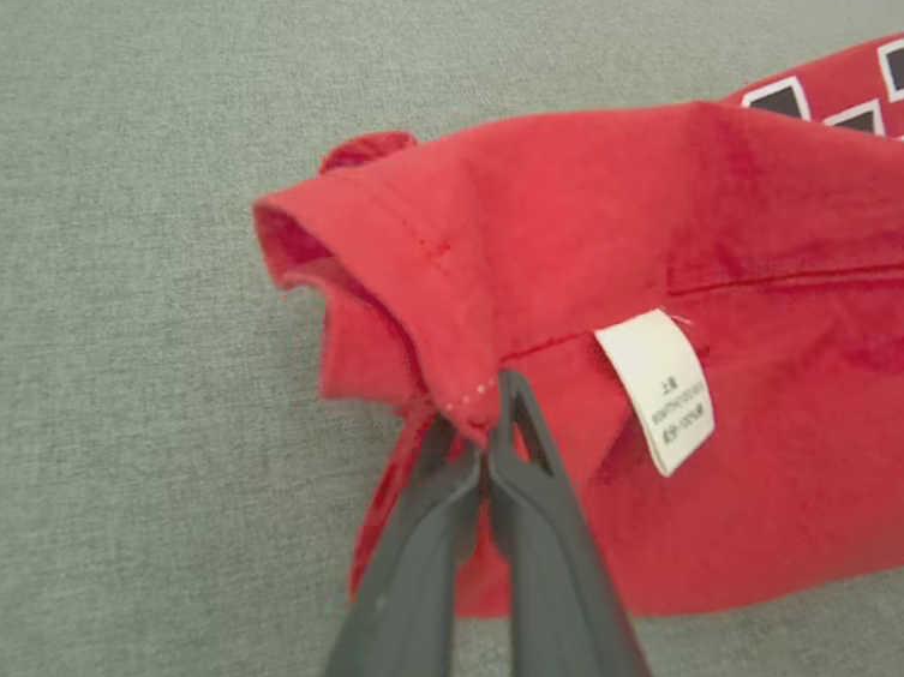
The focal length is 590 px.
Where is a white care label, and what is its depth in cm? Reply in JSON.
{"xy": [647, 347], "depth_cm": 12.3}
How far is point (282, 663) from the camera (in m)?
0.115
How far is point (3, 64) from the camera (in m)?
0.190
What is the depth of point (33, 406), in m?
0.130
